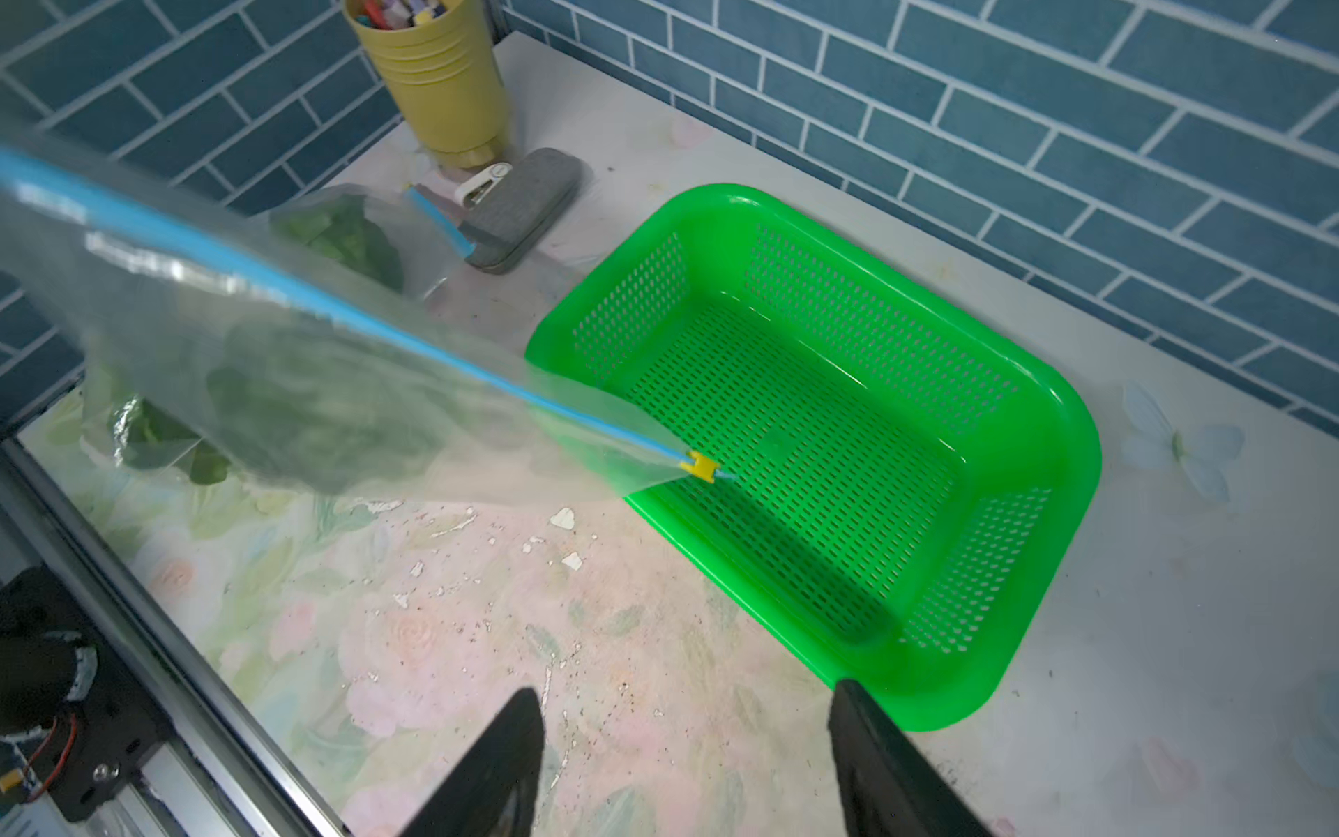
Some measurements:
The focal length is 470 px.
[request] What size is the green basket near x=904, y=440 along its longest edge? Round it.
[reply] 38 centimeters
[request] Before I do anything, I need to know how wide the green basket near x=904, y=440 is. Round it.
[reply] 26 centimeters
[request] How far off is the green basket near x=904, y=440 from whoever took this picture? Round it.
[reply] 43 centimeters
